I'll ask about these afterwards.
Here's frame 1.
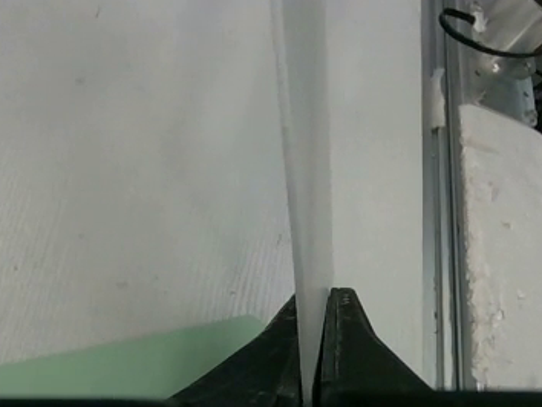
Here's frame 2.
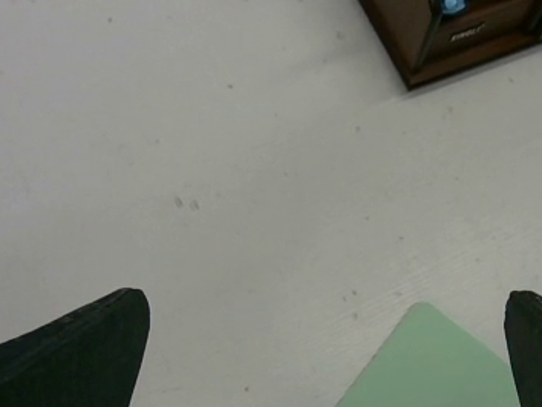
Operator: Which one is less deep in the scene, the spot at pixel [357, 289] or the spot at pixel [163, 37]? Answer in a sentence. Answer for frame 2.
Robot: Of the spot at pixel [357, 289] and the spot at pixel [163, 37], the shallower in depth is the spot at pixel [357, 289].
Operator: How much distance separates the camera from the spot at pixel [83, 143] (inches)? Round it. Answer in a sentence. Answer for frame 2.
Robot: Seen from the camera, the spot at pixel [83, 143] lies at a depth of 18 inches.
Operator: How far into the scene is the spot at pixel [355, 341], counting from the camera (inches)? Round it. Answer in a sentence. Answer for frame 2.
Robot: Relative to the camera, the spot at pixel [355, 341] sits at a depth of 15 inches.
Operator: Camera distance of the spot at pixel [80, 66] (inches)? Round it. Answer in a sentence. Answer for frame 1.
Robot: The spot at pixel [80, 66] lies at roughly 17 inches from the camera.
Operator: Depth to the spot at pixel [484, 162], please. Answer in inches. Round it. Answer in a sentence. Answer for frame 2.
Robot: The spot at pixel [484, 162] lies at roughly 17 inches from the camera.
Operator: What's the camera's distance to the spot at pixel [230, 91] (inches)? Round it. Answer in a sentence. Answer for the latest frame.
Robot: The estimated depth of the spot at pixel [230, 91] from the camera is 18 inches.
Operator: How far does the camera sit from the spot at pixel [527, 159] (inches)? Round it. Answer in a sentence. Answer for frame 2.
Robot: Seen from the camera, the spot at pixel [527, 159] lies at a depth of 17 inches.
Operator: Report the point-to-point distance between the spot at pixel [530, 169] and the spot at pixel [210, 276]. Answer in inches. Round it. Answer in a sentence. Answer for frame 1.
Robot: Taking depth into account, the spot at pixel [530, 169] and the spot at pixel [210, 276] are 13 inches apart.
